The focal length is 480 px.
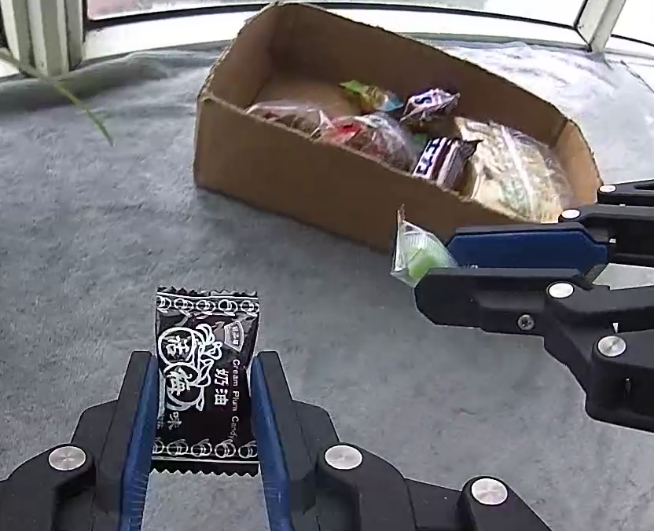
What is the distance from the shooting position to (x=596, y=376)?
9.4 centimetres

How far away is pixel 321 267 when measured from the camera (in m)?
0.26

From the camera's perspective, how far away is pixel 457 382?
0.791 ft

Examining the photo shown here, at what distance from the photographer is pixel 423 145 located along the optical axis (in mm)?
335

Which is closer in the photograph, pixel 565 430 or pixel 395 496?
pixel 395 496

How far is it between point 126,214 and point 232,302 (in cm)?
14.7

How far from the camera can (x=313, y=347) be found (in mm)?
230

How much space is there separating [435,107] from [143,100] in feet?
0.67

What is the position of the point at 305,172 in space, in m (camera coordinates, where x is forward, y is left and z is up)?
(0.244, 0.010, 0.047)

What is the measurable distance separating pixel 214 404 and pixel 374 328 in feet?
0.47

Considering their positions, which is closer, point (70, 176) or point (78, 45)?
point (70, 176)

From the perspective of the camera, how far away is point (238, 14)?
389mm

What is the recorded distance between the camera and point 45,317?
19.5 centimetres

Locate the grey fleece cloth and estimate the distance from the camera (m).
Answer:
(26, 223), 0.222 m

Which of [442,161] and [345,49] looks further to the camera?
[345,49]

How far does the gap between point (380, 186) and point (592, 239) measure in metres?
0.12

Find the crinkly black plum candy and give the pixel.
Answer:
[207, 372]

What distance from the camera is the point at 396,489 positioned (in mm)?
74

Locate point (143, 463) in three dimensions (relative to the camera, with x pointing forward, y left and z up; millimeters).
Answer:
(81, 33, -38)
